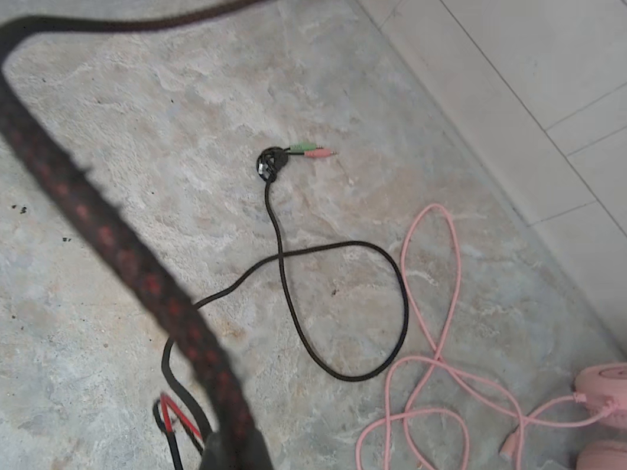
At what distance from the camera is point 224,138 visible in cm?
43.4

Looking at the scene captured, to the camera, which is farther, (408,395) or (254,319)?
(408,395)

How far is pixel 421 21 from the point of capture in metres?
0.570

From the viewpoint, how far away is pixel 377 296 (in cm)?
46.5

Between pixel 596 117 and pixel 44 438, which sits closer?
pixel 44 438

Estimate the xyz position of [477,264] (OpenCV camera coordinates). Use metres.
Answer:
(0.189, 0.034, 0.538)

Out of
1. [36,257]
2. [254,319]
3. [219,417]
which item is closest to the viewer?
[219,417]

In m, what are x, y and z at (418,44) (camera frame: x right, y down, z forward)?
(0.136, -0.247, 0.588)

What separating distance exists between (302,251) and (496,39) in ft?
1.108

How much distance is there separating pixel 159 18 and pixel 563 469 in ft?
2.171

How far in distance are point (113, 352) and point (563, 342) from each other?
0.527 metres

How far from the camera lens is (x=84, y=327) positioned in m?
0.324

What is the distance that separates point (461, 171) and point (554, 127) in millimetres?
104

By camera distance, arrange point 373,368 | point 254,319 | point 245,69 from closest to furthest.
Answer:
1. point 254,319
2. point 373,368
3. point 245,69

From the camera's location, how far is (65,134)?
359 mm

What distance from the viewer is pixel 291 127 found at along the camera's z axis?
47.6 centimetres

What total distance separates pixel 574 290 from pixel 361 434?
370mm

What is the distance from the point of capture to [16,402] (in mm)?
288

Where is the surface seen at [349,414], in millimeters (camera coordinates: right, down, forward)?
(30, 167, 415)

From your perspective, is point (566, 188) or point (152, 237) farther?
point (566, 188)

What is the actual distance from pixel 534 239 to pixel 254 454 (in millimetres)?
594

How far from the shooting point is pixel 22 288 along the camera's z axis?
30.9 cm

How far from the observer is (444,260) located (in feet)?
1.699
